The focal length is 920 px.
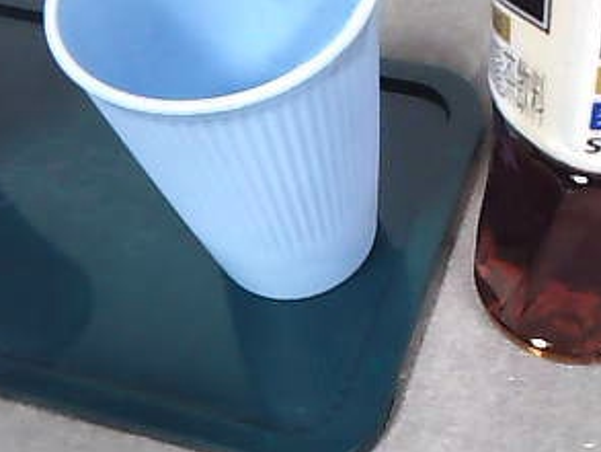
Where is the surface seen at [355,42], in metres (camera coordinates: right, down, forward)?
(0.013, -0.044, 0.223)

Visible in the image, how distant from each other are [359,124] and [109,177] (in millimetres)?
132

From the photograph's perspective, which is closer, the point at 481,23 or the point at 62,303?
the point at 62,303

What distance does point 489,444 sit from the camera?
274 mm

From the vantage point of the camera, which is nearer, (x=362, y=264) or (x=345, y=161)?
(x=345, y=161)

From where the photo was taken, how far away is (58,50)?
231 millimetres

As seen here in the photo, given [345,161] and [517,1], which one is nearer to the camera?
[517,1]

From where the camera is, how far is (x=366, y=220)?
0.971 feet

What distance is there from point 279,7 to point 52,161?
0.397 feet

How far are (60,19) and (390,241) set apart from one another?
0.13 meters

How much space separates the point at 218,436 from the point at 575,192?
135 mm

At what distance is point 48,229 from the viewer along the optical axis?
342 millimetres

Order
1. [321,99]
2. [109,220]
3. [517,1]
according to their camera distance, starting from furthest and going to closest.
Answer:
[109,220], [321,99], [517,1]

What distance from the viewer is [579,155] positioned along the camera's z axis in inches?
7.93

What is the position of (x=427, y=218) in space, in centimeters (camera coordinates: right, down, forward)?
(4.4, -0.3, 31.7)

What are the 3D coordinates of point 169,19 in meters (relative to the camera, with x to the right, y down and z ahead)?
(-0.038, -0.060, 0.283)

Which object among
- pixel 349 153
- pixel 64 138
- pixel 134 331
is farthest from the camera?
pixel 64 138

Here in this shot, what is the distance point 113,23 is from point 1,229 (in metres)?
0.11

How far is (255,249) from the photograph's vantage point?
279mm

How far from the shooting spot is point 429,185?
0.33 meters

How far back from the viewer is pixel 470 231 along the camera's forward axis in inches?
12.59

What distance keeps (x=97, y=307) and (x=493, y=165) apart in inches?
5.84

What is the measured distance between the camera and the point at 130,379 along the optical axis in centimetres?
30.2
